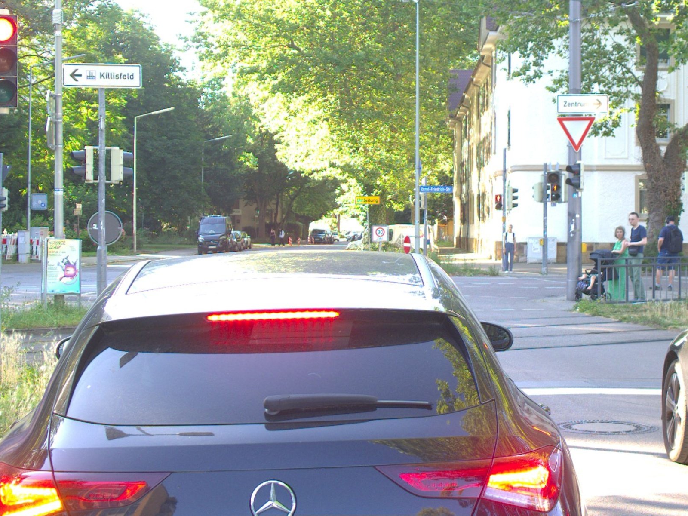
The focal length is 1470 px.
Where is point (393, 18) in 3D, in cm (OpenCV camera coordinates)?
(211, -1025, 6341)

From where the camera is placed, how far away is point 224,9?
66372 mm

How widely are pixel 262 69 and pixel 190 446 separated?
60.4m

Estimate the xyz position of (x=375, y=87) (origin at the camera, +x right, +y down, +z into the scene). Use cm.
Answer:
(134, -717, 6222)

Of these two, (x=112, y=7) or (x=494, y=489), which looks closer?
(x=494, y=489)

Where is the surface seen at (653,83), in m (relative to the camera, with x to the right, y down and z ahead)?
(9.90, -5.53, 47.01)

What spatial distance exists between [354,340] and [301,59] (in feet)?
192

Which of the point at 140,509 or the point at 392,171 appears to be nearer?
the point at 140,509

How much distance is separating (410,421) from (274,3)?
61835 millimetres

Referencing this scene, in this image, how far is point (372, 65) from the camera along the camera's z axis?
63639mm

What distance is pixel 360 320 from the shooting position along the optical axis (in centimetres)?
410

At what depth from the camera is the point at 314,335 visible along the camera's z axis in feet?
13.5

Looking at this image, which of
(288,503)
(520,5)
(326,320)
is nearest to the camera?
(288,503)

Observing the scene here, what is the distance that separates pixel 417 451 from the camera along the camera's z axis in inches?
149

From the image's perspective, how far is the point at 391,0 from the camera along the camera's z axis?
62.5m

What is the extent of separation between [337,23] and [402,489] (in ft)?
189

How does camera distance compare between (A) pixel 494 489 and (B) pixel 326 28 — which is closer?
(A) pixel 494 489

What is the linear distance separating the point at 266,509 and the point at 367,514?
0.33m

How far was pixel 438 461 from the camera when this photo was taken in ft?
12.1

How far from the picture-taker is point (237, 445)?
12.2 feet

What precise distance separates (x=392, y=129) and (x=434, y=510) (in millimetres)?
63490

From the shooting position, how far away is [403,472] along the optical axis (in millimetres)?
3661

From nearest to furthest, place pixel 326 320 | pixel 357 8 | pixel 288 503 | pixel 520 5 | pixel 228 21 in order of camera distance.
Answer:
pixel 288 503 < pixel 326 320 < pixel 520 5 < pixel 357 8 < pixel 228 21
